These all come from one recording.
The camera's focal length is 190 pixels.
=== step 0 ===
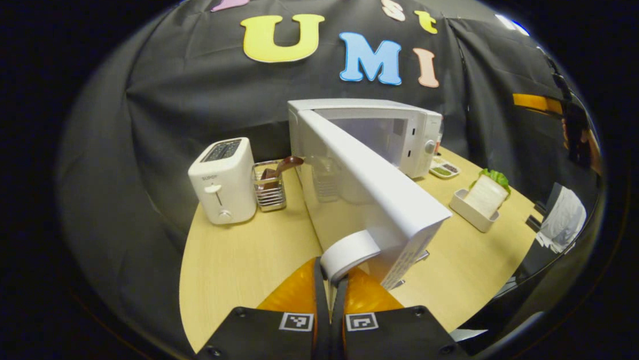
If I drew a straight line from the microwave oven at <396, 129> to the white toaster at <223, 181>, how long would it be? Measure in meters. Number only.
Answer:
0.533
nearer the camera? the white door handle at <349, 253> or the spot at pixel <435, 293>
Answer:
white door handle at <349, 253>
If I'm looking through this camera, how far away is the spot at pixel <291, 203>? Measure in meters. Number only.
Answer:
0.506
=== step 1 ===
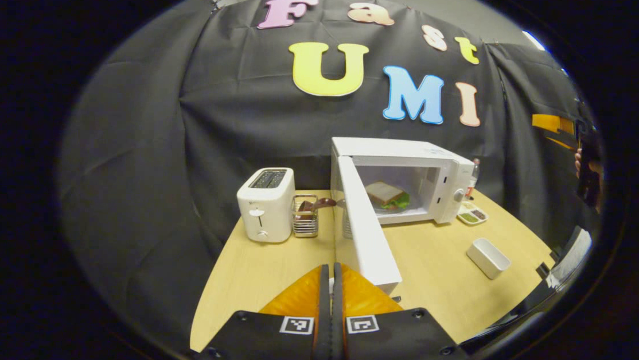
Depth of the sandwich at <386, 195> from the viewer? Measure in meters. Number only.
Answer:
0.609
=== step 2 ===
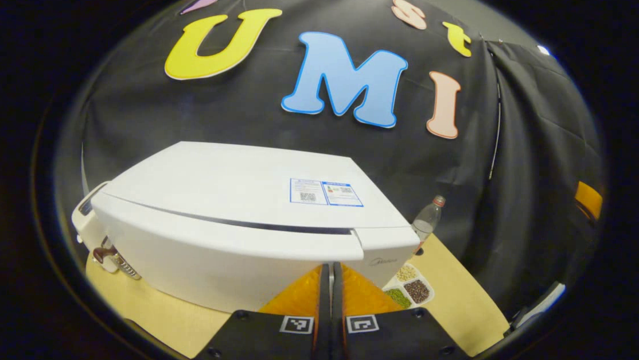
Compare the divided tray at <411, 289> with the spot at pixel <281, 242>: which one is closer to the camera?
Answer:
spot at pixel <281, 242>
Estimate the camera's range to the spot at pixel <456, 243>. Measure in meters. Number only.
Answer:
0.690
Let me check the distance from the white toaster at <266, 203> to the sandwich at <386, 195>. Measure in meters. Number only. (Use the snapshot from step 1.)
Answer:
0.407
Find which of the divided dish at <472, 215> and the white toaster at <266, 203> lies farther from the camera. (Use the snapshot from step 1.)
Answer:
divided dish
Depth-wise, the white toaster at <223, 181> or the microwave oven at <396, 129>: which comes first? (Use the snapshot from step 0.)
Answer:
white toaster
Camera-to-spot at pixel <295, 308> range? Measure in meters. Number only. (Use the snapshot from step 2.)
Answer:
0.078
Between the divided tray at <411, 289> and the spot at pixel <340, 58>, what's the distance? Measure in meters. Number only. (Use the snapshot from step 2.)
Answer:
0.742
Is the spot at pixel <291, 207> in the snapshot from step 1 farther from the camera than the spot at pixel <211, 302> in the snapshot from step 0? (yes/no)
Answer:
yes
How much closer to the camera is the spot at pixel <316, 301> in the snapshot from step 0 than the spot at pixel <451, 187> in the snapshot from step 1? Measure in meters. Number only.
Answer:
0.397
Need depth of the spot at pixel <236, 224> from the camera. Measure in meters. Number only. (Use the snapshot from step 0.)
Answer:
0.421
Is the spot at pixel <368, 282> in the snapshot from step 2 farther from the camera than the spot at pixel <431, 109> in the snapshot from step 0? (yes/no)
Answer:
no
